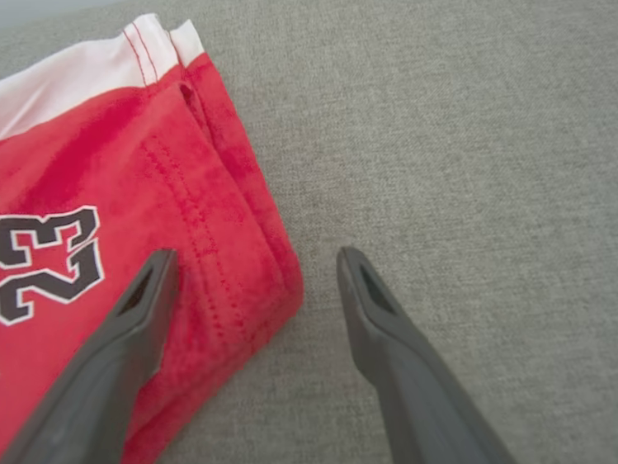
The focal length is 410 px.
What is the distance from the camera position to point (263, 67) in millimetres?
155

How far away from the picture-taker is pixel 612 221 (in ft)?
0.390

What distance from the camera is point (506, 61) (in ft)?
0.488

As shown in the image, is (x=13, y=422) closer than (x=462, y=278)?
Yes

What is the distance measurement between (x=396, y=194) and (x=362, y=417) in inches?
2.48

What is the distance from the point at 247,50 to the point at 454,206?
4.03 inches

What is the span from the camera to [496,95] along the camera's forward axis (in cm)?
14.1

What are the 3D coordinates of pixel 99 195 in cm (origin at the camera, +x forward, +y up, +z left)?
(11.4, 1.1, 6.2)

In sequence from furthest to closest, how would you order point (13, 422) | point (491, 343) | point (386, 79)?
point (386, 79)
point (491, 343)
point (13, 422)

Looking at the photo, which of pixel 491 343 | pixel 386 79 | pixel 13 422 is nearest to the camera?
pixel 13 422

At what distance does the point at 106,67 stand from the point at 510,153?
0.459ft

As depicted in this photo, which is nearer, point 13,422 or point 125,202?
point 13,422

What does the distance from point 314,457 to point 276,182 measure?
7.7 cm

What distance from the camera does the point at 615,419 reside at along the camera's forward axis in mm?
99

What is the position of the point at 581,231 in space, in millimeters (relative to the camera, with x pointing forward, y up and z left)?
(118, 0, -75)

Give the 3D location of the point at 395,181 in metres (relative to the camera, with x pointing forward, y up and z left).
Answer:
(0.127, 0.016, -0.026)

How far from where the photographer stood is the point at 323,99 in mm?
145

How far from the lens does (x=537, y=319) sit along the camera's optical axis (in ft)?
0.355

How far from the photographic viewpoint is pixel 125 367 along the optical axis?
0.240 feet

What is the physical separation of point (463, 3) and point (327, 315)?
0.141 m

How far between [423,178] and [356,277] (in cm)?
4.9

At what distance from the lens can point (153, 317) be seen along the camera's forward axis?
83 millimetres

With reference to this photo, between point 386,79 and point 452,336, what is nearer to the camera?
point 452,336
